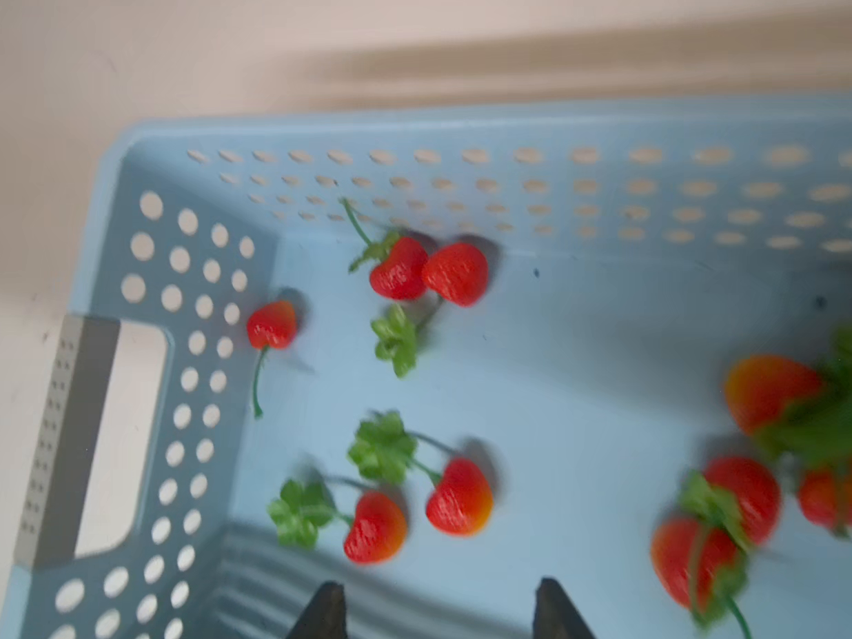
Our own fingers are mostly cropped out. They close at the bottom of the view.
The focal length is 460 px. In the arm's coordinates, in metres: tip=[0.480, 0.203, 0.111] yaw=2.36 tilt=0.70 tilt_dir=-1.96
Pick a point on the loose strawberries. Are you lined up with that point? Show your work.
Loose strawberries: at (459, 499)
Spot straight below the gripper: (497, 530)
Error right in the image ≈ -0.012 m
Error up in the image ≈ 0.012 m
Image right, in the arm's axes = (cos(yaw), sin(yaw)) = (cos(2.36), sin(2.36)) = (-0.710, 0.704)
Image up, in the arm's axes = (-sin(yaw), cos(yaw)) = (-0.704, -0.710)
Move = error right × image right + error up × image up = -0.012 × (-0.710, 0.704) + 0.012 × (-0.704, -0.710) = (0.000, -0.017) m
Goal = tip + move = (0.480, 0.203) + (0.000, -0.017) = (0.480, 0.186) m
Distance to move = √(0.000² + (-0.017)²) = 0.017 m
Lined up (within 0.02 m)? 0.017 < 0.02, so yes
